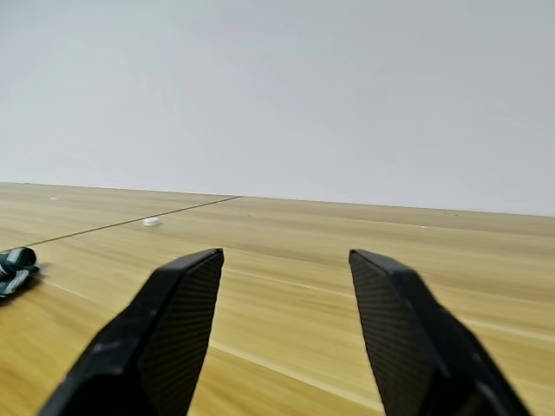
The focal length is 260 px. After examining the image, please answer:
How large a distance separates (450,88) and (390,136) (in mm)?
127

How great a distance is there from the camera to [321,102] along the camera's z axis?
1.911 ft

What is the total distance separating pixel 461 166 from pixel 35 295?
686 mm

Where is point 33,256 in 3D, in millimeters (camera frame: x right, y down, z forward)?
(-307, 41, 321)

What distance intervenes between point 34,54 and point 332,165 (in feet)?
3.34

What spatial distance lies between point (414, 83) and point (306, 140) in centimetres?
23.9

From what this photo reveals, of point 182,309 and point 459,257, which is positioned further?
point 459,257

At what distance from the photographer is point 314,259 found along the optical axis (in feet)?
1.15

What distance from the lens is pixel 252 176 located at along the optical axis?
703mm

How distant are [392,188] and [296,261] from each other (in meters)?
0.35

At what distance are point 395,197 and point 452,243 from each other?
0.21 m

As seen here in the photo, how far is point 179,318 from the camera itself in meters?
0.07

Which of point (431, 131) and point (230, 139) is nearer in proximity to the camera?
point (431, 131)

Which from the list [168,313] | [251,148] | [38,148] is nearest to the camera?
[168,313]

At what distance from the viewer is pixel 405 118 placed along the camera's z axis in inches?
20.84

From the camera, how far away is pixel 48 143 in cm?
90.4

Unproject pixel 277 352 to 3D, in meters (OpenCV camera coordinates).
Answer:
(-0.004, 0.095, 0.193)

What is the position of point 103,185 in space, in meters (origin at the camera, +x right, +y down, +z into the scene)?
(-0.619, -0.131, 0.905)

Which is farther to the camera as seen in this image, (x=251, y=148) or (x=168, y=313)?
(x=251, y=148)

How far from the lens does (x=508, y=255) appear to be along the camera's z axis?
356 mm

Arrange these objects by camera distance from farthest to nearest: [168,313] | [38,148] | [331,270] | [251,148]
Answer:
1. [38,148]
2. [251,148]
3. [331,270]
4. [168,313]

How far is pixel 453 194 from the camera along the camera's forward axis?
0.55 m

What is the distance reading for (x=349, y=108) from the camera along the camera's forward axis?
56.3 cm
